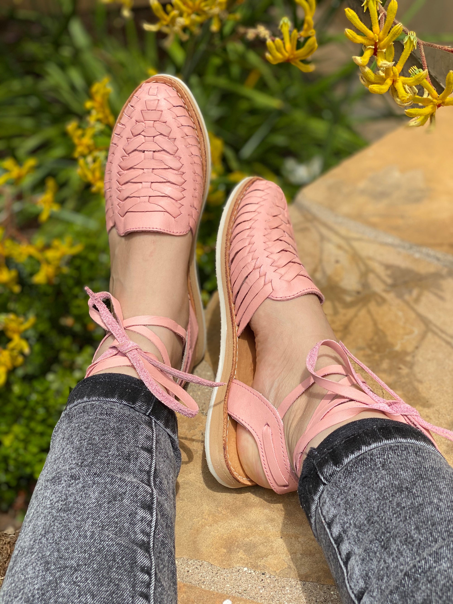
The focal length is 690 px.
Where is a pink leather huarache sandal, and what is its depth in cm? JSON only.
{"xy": [158, 205], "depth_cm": 54.9}
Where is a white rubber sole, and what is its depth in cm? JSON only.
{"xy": [224, 326], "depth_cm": 53.6}
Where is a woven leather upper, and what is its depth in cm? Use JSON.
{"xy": [264, 252], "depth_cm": 55.2}
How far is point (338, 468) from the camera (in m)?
0.407
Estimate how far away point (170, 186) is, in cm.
56.2
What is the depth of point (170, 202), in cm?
55.3
